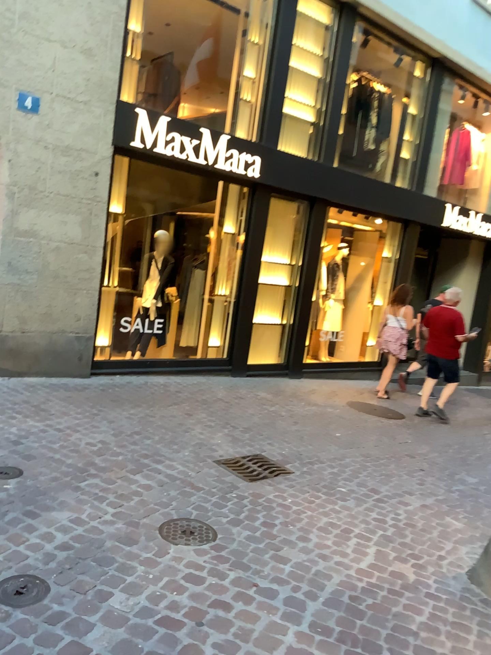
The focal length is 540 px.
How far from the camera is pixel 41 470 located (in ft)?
10.4

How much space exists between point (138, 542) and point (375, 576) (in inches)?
44.7

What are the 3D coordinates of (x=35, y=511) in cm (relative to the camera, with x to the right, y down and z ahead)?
(-103, 95, 269)

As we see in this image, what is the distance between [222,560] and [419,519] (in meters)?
1.48

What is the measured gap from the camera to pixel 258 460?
4.08 m

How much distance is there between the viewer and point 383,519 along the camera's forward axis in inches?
130

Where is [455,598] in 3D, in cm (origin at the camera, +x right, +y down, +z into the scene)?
(96, 126, 247)

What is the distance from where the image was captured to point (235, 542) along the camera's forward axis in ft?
8.91

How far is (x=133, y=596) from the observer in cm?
213

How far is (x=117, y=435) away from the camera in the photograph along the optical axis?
405 cm

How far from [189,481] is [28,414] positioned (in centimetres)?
148

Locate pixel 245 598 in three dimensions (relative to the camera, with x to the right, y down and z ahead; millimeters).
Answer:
(4, 1132, 2213)

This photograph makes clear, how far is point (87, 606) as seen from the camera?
79.8 inches

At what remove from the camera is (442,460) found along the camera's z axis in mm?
4719

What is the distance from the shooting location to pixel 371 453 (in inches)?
182
